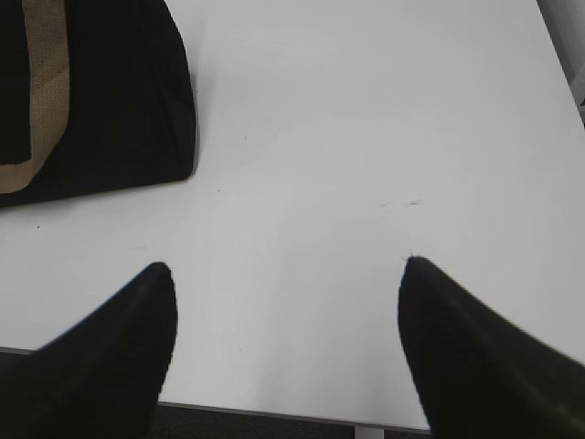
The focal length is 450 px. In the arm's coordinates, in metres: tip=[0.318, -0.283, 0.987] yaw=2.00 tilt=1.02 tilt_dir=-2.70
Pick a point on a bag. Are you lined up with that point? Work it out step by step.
Bag: pixel (120, 101)
Going straight down, the gripper lands at: (287, 421)
Error right in the picture ≈ -0.124 m
Error up in the picture ≈ 0.207 m
Picture right, in the arm's axes = (cos(yaw), sin(yaw)) = (cos(2.00), sin(2.00)) = (-0.416, 0.909)
Picture up, in the arm's axes = (-sin(yaw), cos(yaw)) = (-0.909, -0.416)
Move = error right × picture right + error up × picture up = -0.124 × (-0.416, 0.909) + 0.207 × (-0.909, -0.416) = (-0.137, -0.199) m
New position = tip + move = (0.318, -0.283) + (-0.137, -0.199) = (0.181, -0.482) m
Distance to move = √((-0.137)² + (-0.199)²) = 0.242 m
Lined up (within 0.02 m)? 0.242 ≥ 0.02, so no
